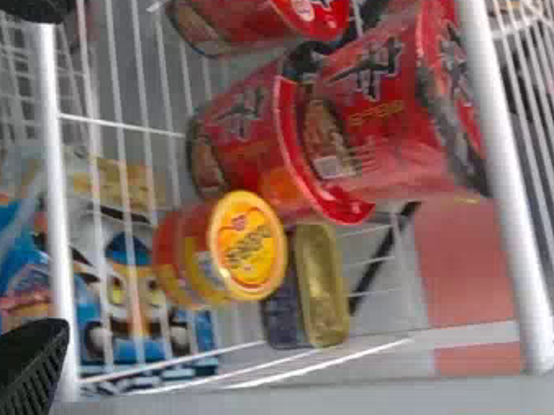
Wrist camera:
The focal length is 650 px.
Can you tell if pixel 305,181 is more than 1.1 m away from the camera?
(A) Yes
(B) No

B

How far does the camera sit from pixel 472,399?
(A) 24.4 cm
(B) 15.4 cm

A

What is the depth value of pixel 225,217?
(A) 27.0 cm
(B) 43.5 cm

B

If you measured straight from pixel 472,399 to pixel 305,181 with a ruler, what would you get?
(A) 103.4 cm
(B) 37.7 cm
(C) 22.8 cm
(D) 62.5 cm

C

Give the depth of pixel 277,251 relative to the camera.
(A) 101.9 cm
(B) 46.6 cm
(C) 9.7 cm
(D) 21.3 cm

B

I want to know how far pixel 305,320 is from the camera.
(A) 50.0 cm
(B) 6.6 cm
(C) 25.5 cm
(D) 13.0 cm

A

